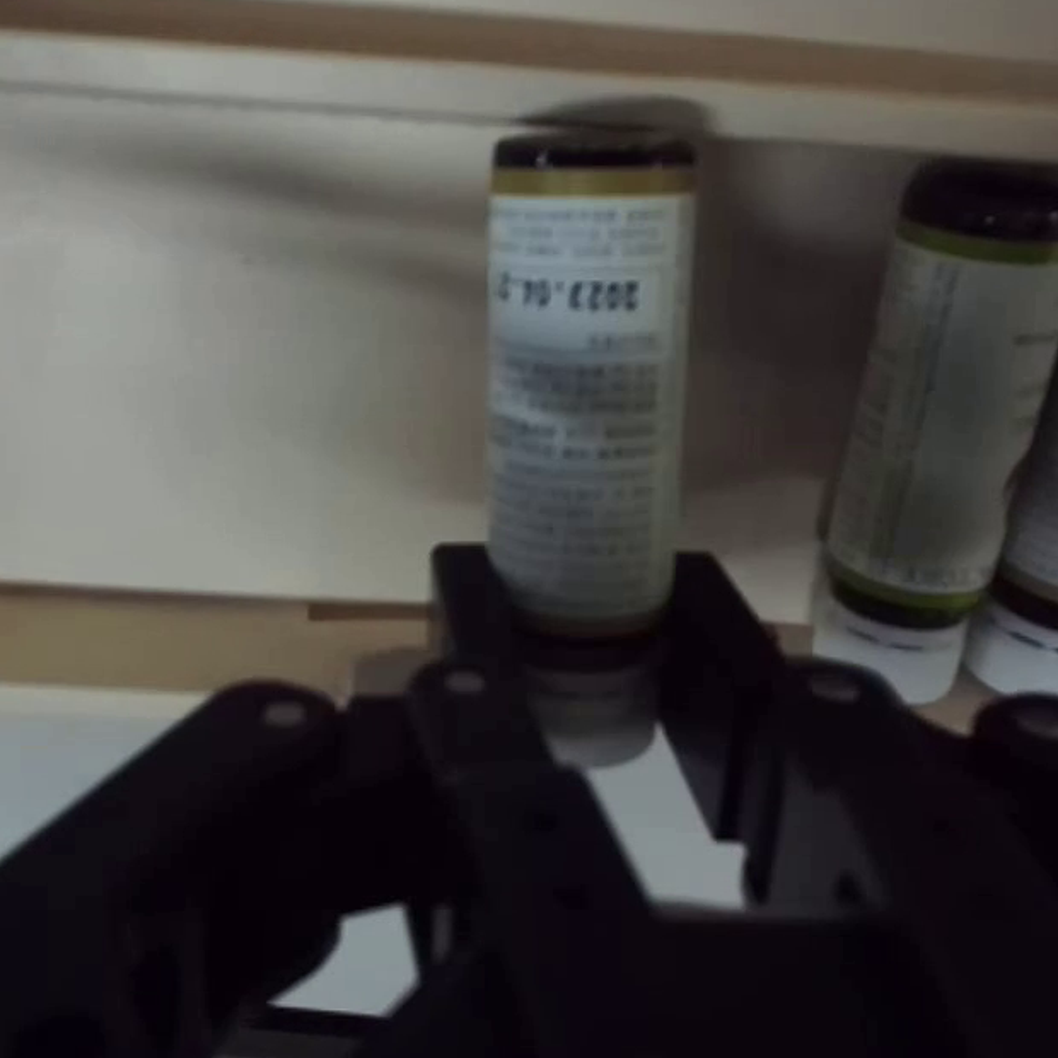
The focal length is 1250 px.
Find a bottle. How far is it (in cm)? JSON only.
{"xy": [592, 401], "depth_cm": 14.7}
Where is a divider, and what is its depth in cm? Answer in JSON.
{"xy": [280, 77], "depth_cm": 15.4}
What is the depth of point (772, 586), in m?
0.209
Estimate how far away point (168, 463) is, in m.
0.197
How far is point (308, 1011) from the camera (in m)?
0.265
